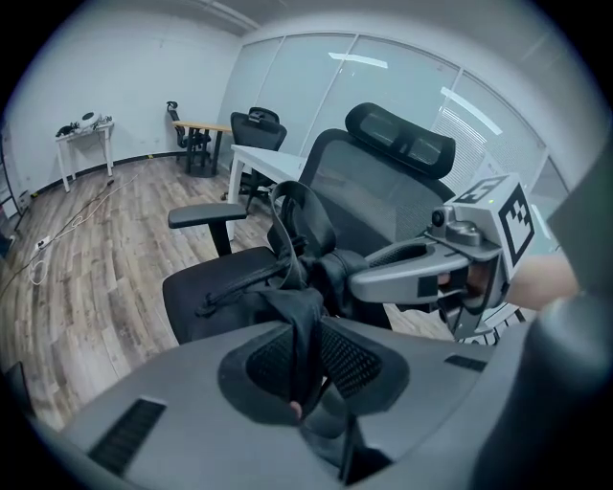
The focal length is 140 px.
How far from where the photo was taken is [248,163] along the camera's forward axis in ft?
2.333

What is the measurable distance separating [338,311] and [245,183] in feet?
5.242

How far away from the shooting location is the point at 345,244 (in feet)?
1.524

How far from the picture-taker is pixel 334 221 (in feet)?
1.566

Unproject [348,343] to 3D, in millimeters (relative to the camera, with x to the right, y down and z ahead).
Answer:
(24, 56, 72)

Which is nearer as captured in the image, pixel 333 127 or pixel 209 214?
pixel 209 214

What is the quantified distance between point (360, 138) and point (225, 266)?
2.151ft

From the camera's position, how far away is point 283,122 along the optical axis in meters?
1.500

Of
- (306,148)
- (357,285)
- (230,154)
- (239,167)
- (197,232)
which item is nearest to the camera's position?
(357,285)

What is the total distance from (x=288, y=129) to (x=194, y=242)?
5.459 ft

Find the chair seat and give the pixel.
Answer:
[206,292]

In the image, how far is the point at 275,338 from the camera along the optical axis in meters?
0.077

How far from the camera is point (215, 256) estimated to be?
3.325 feet

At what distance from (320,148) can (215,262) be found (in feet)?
1.884

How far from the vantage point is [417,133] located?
31.3 cm

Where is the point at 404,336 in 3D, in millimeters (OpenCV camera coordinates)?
(52, 48, 60)

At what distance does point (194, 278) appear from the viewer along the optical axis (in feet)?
1.306

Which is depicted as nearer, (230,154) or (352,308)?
(352,308)
